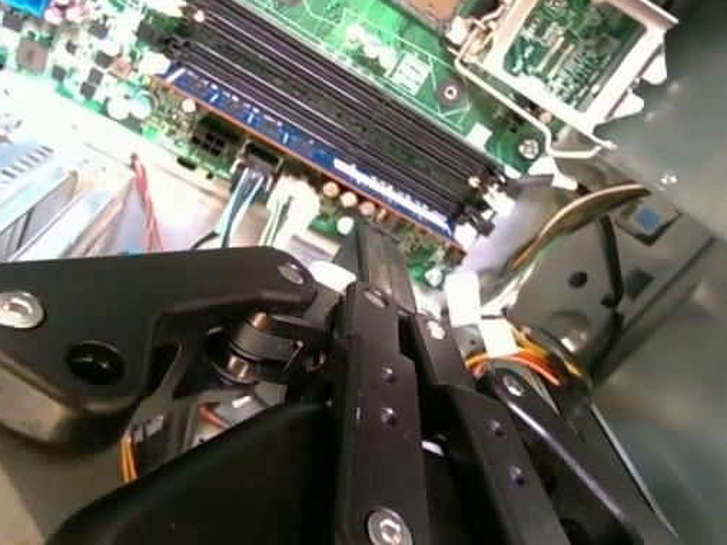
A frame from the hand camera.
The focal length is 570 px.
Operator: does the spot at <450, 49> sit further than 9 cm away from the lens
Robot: Yes
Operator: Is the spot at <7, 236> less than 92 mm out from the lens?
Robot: No
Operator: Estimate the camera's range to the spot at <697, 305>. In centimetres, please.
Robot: Approximately 28.2 cm
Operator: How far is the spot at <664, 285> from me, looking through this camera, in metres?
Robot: Approximately 0.297 m
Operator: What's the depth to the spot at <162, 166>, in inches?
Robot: Approximately 9.9 in
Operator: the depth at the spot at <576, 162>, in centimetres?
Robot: Approximately 25.0 cm
